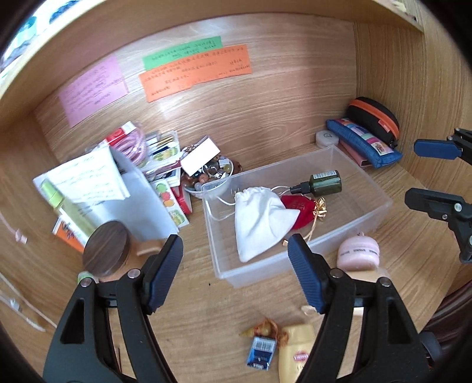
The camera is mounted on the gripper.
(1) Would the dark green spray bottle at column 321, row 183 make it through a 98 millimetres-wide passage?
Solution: yep
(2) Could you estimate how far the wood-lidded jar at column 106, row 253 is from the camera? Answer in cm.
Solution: Estimated at 17.3 centimetres.
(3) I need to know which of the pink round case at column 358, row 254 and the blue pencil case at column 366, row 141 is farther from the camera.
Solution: My answer is the blue pencil case.
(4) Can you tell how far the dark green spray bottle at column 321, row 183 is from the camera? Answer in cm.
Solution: I'd say 28.6 centimetres.
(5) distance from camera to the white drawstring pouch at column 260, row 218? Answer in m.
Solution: I'd say 0.255 metres.
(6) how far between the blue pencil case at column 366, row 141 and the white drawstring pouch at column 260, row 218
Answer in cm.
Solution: Looks like 30.3 centimetres.
